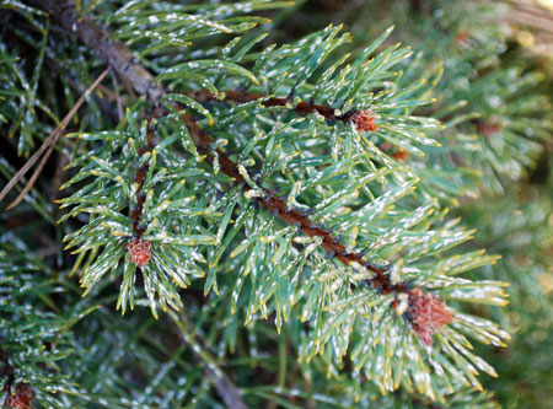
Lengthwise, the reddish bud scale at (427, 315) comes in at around 1.5 centimeters.
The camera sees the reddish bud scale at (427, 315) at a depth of 16.9 centimeters.
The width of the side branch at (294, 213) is 0.4 centimeters.
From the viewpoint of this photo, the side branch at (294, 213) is 18.1 centimeters away.
